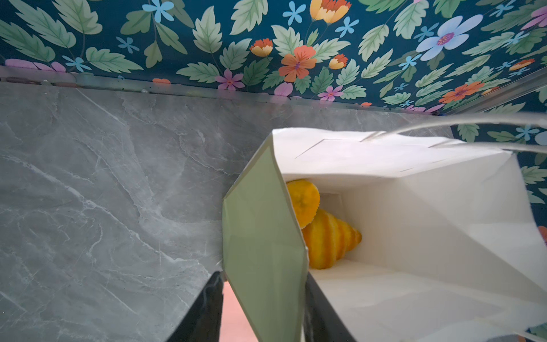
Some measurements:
The ridged croissant seen at [332, 239], relative to the gripper: left side or right side? Answer: Right.
